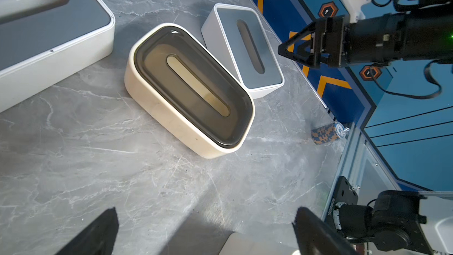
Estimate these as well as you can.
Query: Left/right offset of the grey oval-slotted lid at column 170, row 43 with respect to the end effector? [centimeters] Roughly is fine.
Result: 6 centimeters to the left
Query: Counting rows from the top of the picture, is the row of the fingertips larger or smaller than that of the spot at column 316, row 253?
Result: smaller
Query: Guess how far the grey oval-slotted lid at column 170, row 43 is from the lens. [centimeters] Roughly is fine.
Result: roughly 27 centimeters
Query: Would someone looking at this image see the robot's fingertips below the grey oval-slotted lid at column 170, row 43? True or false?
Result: true
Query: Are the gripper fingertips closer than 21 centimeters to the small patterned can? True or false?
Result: false
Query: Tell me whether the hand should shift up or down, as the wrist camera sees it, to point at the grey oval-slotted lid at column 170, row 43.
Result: up
